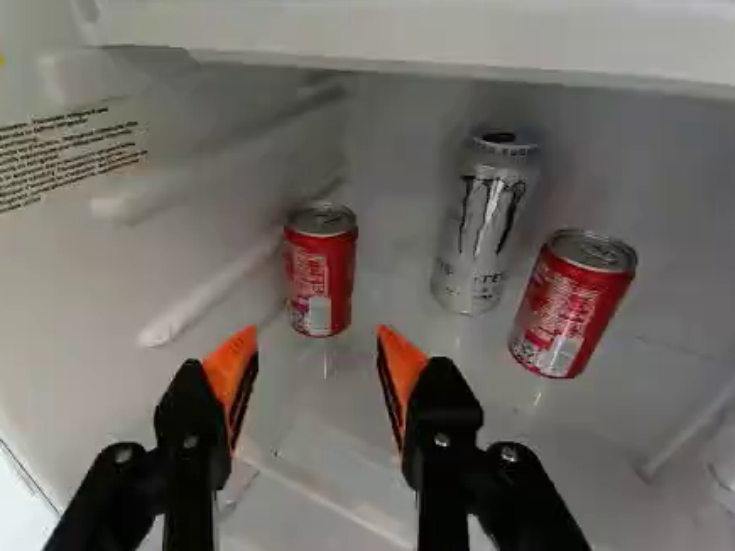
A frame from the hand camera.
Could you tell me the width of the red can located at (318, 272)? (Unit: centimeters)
Approximately 5.2 cm

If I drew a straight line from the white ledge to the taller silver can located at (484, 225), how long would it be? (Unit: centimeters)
Approximately 23.4 cm

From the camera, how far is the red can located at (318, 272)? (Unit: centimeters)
Approximately 30.4 cm

